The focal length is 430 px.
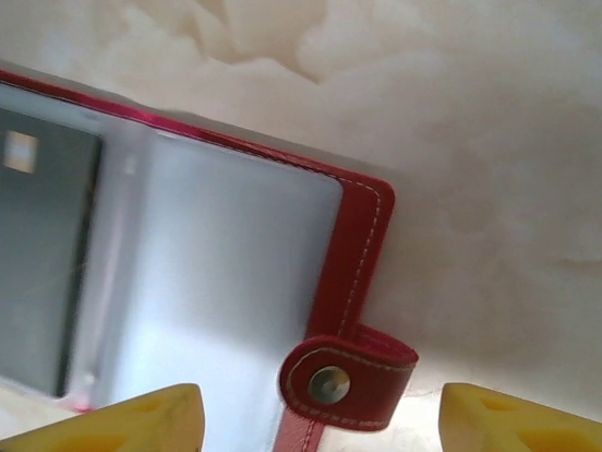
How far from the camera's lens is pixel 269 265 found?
0.128 m

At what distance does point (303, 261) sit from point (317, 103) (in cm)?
4.5

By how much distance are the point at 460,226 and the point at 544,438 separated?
58 mm

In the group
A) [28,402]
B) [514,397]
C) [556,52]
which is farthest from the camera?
[28,402]

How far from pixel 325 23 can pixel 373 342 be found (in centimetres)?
8.9

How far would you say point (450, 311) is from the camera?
117 mm

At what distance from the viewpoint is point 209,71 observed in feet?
0.415

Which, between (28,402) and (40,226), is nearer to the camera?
(40,226)

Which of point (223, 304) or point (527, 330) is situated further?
point (223, 304)

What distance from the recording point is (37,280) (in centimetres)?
13.9

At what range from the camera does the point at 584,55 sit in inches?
4.04

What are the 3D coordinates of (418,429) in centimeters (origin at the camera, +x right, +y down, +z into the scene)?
(3.5, 6.0, 12.3)

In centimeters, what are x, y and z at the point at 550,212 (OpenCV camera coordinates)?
(6.5, -0.4, 10.8)

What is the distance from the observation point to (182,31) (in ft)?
0.418

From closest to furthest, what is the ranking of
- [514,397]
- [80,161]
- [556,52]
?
[514,397]
[556,52]
[80,161]

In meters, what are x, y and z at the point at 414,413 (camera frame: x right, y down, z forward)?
(0.033, 0.055, 0.122)

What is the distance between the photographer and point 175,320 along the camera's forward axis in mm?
136

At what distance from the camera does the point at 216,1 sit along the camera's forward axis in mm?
124

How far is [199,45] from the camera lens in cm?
12.7

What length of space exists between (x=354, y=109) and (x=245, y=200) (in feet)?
0.133

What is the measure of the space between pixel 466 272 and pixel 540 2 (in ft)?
0.228

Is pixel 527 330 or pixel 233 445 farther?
pixel 233 445

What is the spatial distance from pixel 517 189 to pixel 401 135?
0.033 metres
